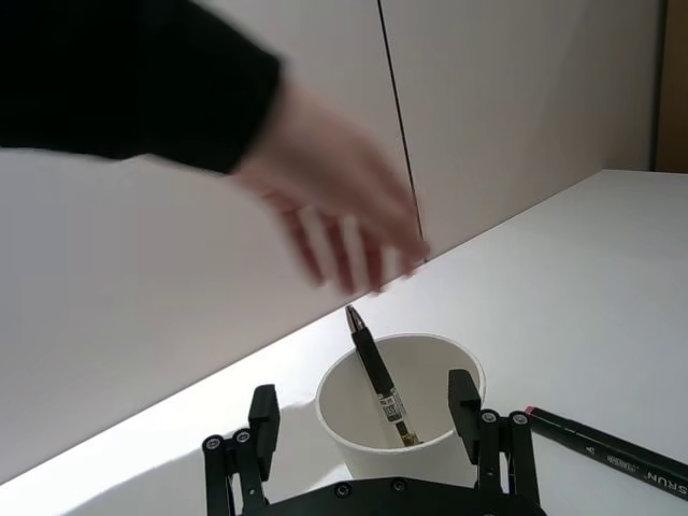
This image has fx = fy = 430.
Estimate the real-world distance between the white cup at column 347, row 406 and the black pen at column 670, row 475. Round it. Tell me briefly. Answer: Estimated: 20 cm.
